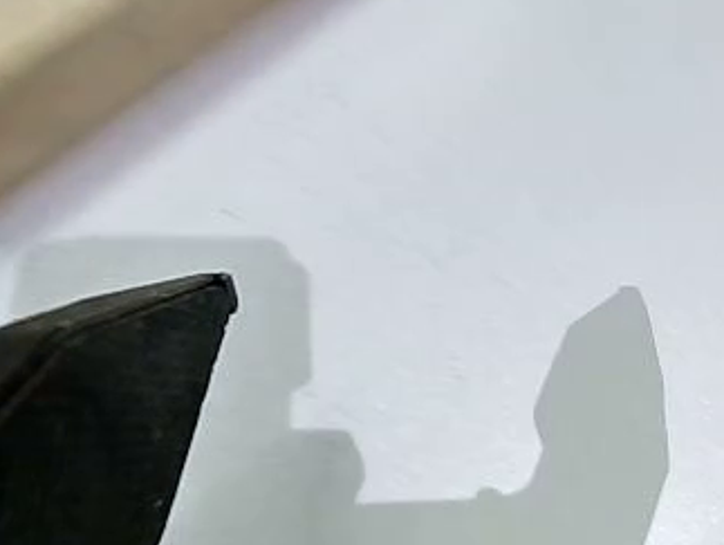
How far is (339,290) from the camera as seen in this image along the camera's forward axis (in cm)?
13.8

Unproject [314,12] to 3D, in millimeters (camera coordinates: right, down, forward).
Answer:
(-10, -56, 151)

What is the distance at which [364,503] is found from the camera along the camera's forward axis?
126 mm

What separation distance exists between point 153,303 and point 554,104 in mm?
97

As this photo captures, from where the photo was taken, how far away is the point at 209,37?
5.95 inches

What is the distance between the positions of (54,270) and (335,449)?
6.0cm

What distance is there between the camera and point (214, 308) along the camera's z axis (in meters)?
0.100

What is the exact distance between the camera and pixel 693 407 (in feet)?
0.408

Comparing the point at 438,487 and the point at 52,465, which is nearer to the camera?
the point at 52,465

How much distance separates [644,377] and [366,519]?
0.193 feet

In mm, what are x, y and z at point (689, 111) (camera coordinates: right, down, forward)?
(74, -37, 143)

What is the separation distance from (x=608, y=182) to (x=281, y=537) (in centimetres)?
9.4

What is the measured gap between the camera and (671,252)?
0.134 meters

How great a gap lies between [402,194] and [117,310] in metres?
0.072

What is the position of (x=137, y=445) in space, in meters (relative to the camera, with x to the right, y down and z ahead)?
(-0.025, 0.019, 0.084)

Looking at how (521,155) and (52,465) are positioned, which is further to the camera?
(521,155)

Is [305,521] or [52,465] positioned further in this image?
[305,521]

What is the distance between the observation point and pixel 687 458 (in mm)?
122

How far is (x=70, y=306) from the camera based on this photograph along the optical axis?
8.5 centimetres

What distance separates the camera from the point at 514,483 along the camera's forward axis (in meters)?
0.124

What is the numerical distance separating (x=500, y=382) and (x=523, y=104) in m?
0.061
